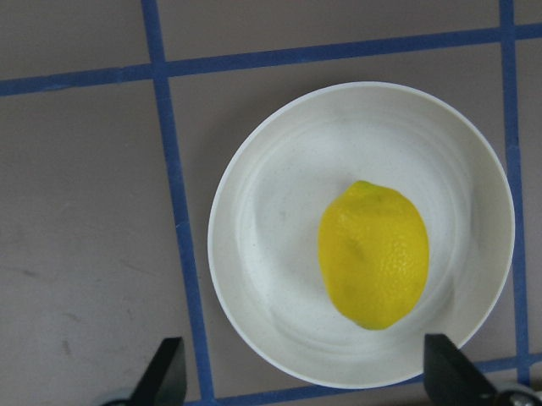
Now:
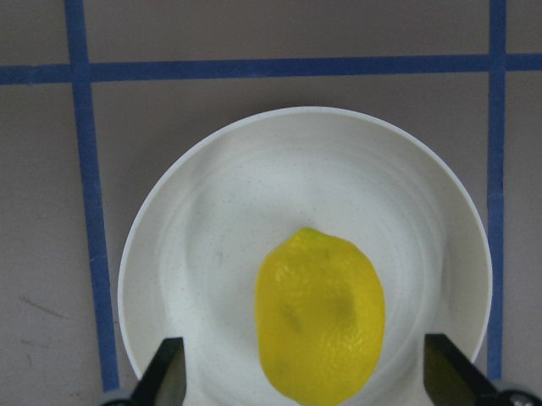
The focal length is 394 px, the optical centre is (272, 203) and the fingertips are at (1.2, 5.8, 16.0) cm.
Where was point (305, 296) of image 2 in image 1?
[366, 231]
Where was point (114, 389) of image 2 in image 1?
[201, 334]
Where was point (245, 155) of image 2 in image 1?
[300, 128]
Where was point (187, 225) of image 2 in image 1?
[255, 191]
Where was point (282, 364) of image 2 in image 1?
[349, 288]
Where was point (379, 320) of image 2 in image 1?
[425, 248]
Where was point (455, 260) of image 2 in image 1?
[481, 205]
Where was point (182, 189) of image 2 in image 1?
[251, 162]
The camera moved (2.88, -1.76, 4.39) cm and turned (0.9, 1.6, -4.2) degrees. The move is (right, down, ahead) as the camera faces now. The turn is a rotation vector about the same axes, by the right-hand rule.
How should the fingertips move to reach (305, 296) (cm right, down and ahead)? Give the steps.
Match in image 1: (366, 231)
Lens distortion: small
Corrected for the turn = (366, 231) rotated by (-0.9, -1.6, 4.2) degrees = (352, 243)
Disparity in y = 243 − 296 = -53 px
Pixels from centre = 243 − 203 = 40 px
Depth = (focal length × move down − pixels from centre × move ahead) ÷ disparity = (394 × (-1.76) − 40 × 4.39) ÷ (-53) = (-693.44 − 175.6) ÷ (-53) = -869.04 ÷ (-53) = 16.4 cm
Right of the camera = (x − centre x) × depth ÷ focal length = (305 − 272) × 16.4 ÷ 394 = 1.4 cm
Down from the camera = (y − centre y) × depth ÷ focal length = (296 − 203) × 16.4 ÷ 394 = 3.9 cm
Offset = (right, down, depth) − fingertips = (1.4, 3.9, 16.4) − (1.2, 5.8, 16.0) = (0.2, -1.9, 0.4) cm
Is that point where the fingertips would close? no
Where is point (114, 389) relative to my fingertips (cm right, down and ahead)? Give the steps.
Match in image 1: (201, 334)
Lens distortion: small
Corrected for the turn = (201, 334) rotated by (-0.9, -1.6, 4.2) degrees = (179, 336)
Disparity in x = 179 − 114 = 65 px
Pixels from centre = 179 − 272 = -93 px
Depth = (focal length × move right − pixels from centre × move ahead) ÷ disparity = (394 × 2.88 − (-93) × 4.39) ÷ 65 = (1134.72 − (-408.27)) ÷ 65 = 1542.99 ÷ 65 = 23.7 cm
Right of the camera = (x − centre x) × depth ÷ focal length = (114 − 272) × 23.7 ÷ 394 = -9.5 cm
Down from the camera = (y − centre y) × depth ÷ focal length = (389 − 203) × 23.7 ÷ 394 = 11.2 cm
Offset = (right, down, depth) − fingertips = (-9.5, 11.2, 23.7) − (1.2, 5.8, 16.0) = (-10.7, 5.4, 7.7) cm
Is that point where the fingertips would close? no
